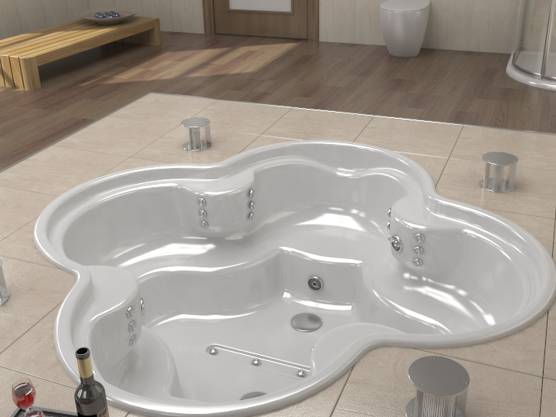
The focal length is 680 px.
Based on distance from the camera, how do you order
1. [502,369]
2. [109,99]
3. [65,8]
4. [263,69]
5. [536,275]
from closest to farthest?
[502,369] → [536,275] → [109,99] → [263,69] → [65,8]

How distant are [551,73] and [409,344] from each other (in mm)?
2883

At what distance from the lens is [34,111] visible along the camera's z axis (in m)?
4.11

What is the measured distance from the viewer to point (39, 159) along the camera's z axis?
11.2 ft

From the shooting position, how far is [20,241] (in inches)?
105

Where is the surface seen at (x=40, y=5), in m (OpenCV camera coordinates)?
(-2.03, -1.73, 5.71)

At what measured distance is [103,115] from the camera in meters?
4.02

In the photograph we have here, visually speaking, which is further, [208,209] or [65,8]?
[65,8]

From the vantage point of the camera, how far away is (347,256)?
3268 millimetres

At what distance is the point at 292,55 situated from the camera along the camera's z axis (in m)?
5.20

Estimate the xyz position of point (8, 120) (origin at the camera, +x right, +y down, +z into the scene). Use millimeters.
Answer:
(-1584, -517, 3970)

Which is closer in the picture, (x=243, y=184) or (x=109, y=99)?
(x=243, y=184)

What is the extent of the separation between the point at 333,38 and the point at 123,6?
2032 millimetres

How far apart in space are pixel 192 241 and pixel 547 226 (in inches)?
63.5

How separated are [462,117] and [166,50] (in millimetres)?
2635

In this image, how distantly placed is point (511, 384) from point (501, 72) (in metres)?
3.23

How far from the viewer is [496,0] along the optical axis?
16.3ft

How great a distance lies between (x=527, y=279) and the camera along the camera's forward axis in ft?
7.98

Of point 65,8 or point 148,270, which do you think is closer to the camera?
point 148,270

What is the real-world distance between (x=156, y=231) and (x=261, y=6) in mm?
3041

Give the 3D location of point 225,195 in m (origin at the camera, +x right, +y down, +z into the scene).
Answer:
(-0.24, -0.06, 3.14)

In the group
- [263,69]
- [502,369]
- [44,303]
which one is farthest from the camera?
[263,69]

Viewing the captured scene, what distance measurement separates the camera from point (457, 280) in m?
2.87
